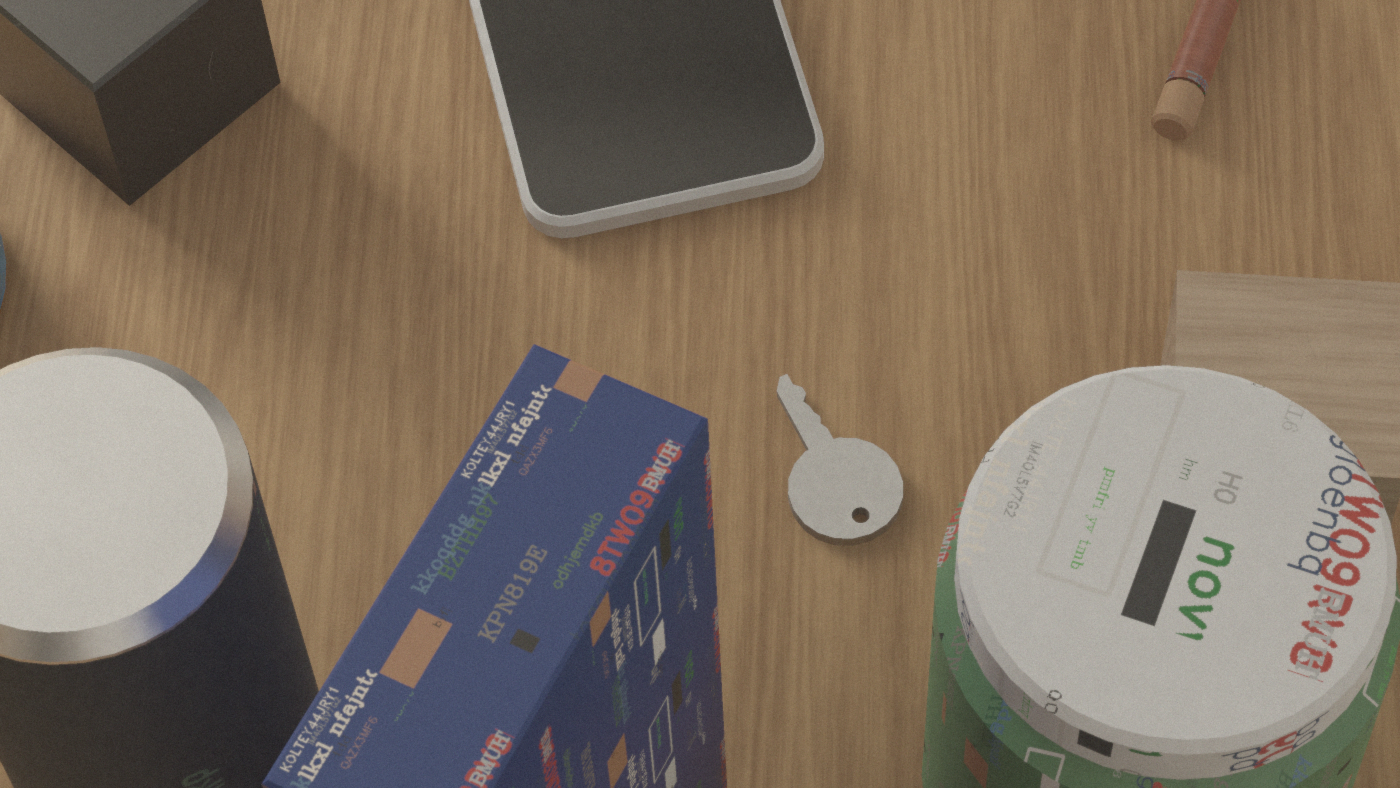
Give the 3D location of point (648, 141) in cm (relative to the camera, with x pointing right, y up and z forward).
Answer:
(-1.2, 5.9, 79.2)

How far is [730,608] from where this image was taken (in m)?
0.739

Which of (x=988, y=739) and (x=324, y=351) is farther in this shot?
(x=324, y=351)

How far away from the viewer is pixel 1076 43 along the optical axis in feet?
2.667

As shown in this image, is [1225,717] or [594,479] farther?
[1225,717]

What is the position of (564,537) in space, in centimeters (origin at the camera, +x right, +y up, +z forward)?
(-2.2, -2.4, 55.8)

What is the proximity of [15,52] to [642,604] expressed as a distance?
275 millimetres

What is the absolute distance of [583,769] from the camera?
586mm

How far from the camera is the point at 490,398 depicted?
30.22 inches

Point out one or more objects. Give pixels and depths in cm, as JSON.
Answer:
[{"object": "jar", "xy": [1161, 596], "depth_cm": 61.5}]

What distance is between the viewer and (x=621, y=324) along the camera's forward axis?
30.57 inches

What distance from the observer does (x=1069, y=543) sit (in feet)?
2.037

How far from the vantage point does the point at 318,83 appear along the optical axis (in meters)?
0.813

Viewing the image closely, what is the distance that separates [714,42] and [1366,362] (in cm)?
18.4

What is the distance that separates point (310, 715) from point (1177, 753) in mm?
159

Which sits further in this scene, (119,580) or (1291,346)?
(1291,346)

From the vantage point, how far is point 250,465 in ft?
2.053

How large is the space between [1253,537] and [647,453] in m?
0.124
